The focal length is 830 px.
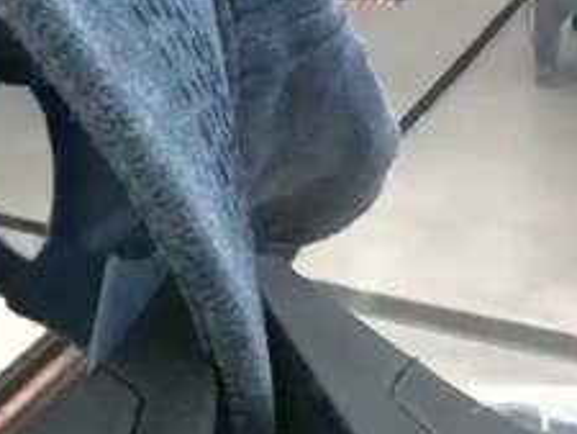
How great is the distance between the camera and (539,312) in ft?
6.92

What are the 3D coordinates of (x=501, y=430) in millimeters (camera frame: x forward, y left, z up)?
(68, -16, -16)

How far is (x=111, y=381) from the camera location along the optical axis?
0.07 meters

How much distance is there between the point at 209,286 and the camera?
7.8cm

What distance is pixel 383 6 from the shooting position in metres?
4.00

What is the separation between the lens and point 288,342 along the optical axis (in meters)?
0.08

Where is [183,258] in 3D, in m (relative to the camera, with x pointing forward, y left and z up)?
(0.077, 0.010, -0.004)

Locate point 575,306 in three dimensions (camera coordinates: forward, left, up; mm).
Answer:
(2114, -669, -208)

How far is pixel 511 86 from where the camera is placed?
3100 millimetres

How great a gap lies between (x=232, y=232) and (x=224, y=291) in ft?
0.03

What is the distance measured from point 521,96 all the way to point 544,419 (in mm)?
2683

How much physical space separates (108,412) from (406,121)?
298.7 centimetres

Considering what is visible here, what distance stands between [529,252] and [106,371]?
232.5 centimetres

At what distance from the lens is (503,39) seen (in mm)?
3445

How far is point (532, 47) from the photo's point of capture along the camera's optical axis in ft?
10.93

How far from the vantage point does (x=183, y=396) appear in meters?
0.07
